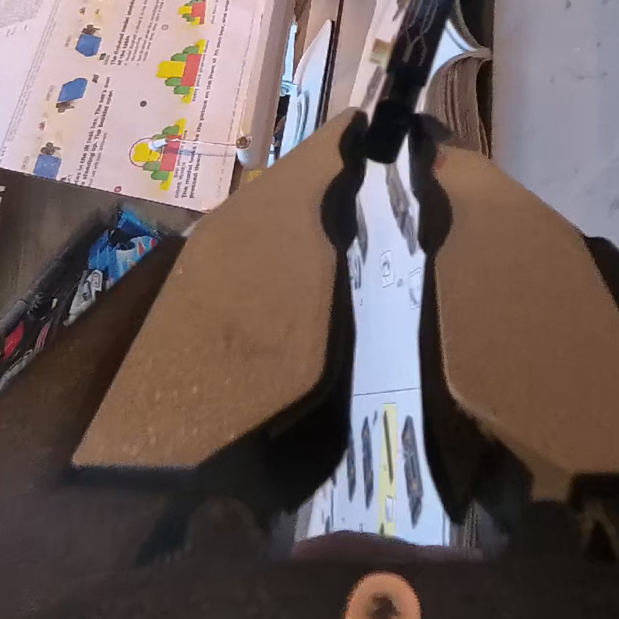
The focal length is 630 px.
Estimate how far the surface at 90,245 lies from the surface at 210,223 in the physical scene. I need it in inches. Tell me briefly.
Roughly 14 inches in a straight line.

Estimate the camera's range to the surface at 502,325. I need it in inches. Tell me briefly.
3 inches, roughly.

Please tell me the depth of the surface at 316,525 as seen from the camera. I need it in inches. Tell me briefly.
About 16 inches from the camera.

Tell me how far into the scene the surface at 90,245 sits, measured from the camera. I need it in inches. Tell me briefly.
It's roughly 17 inches from the lens.

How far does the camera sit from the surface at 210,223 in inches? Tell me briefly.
I'd say 4 inches.

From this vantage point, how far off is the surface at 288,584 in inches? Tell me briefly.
Roughly 2 inches from the viewpoint.

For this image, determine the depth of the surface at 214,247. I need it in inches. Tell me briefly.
4 inches, roughly.

